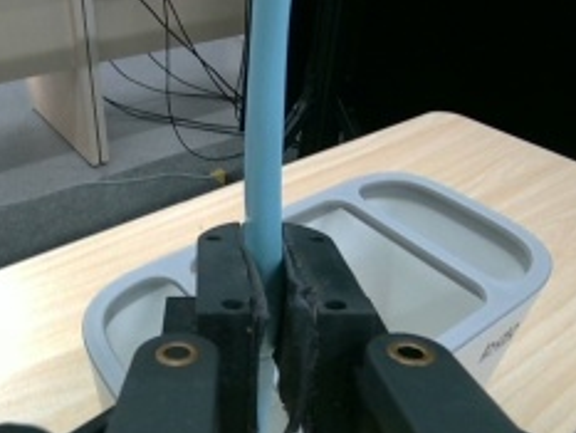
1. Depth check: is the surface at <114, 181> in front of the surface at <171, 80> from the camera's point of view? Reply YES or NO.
YES
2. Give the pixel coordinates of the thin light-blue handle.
<265, 120>
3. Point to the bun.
This image doesn't seem to have a bun in it.
